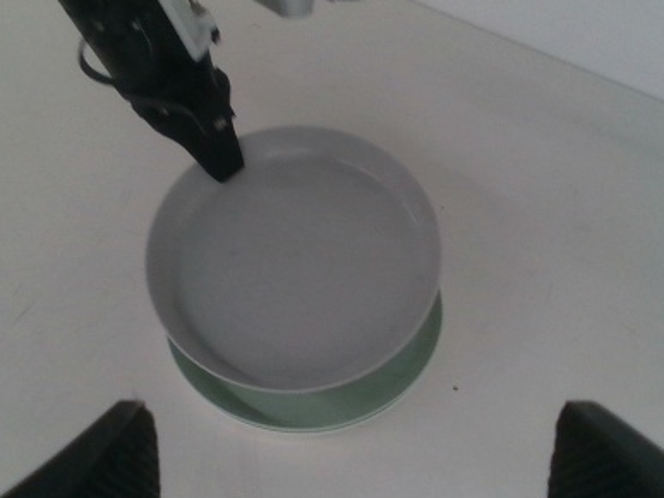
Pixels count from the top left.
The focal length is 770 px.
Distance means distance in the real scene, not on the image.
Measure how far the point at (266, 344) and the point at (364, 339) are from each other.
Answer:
Somewhere around 5.9 centimeters.
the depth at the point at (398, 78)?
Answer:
The depth is 67.5 centimeters.
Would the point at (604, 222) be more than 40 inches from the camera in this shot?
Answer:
No.
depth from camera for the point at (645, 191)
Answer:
Somewhere near 59.7 centimeters.
